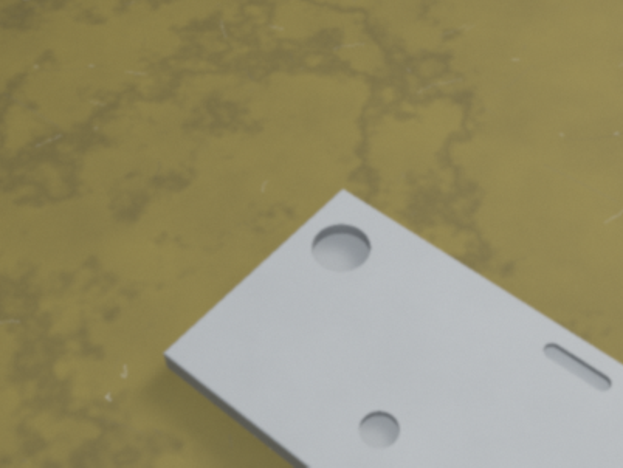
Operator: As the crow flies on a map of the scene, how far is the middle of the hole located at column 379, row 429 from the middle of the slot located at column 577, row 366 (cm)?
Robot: 9 centimeters
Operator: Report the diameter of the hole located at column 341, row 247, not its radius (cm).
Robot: 3 centimeters
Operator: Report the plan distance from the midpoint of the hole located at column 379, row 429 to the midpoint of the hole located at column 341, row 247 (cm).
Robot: 9 centimeters
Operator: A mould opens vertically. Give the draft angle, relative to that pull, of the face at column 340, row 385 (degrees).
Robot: 90°
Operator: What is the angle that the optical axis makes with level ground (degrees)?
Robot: 52°
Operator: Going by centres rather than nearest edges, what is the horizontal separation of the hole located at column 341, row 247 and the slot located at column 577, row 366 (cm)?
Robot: 12 centimeters
